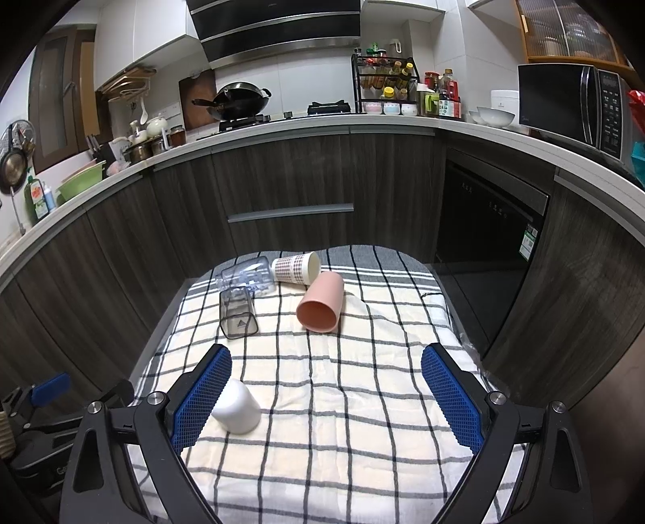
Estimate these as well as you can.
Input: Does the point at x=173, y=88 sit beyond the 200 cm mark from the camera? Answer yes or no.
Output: no
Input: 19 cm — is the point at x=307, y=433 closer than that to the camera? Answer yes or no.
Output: no
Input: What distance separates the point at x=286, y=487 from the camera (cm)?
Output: roughly 22.0 cm
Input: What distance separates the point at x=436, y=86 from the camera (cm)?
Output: roughly 90.5 cm
